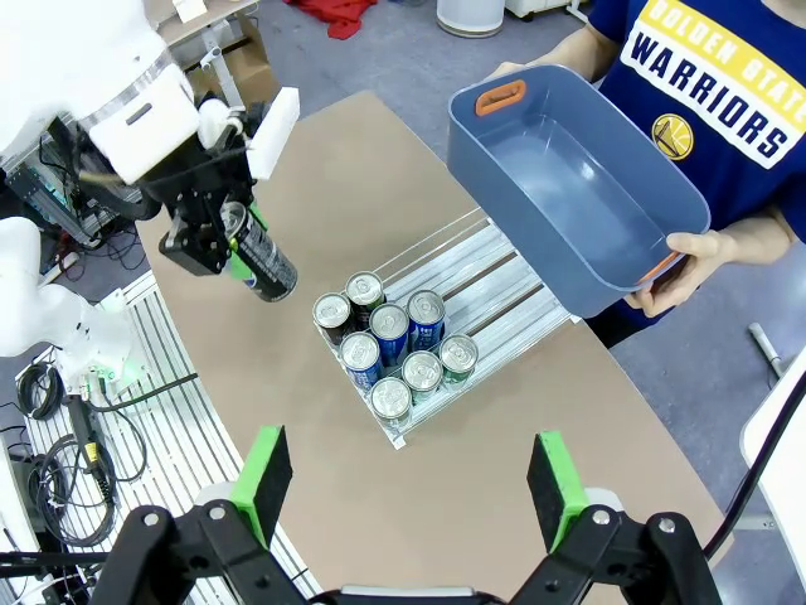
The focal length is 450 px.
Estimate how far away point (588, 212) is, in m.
0.535
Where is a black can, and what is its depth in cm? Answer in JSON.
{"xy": [331, 308], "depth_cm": 62.1}
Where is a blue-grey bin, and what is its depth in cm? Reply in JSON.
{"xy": [567, 175], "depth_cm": 55.8}
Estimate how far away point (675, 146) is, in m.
0.519
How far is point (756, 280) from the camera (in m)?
1.758
